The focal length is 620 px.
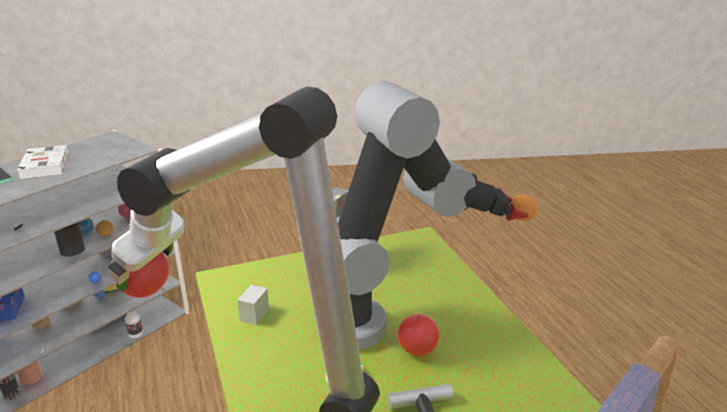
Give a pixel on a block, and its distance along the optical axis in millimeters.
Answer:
(253, 305), 1250 millimeters

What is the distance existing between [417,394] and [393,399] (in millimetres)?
43

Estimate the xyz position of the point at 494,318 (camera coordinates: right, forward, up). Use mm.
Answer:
(270, 1288, -231)

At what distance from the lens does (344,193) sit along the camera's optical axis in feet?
4.564

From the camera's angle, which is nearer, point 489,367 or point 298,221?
point 298,221

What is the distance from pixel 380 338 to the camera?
1220mm

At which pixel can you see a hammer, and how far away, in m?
[420, 397], 1.057 m

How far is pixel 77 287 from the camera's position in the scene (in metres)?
2.251

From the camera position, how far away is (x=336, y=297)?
2.596ft

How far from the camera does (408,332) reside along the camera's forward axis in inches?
45.42

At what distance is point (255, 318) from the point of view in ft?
4.149

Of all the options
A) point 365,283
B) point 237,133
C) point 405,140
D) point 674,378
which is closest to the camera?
point 237,133

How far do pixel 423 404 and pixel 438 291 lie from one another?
0.367 m

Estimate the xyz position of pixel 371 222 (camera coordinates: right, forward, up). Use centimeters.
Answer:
(1.5, 112.1, -3.0)

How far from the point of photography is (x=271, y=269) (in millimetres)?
1459

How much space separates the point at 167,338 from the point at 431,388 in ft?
5.416

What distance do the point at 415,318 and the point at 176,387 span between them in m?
1.361

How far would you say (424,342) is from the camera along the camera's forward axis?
114.7 cm

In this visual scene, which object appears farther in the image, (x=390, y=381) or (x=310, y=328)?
(x=310, y=328)
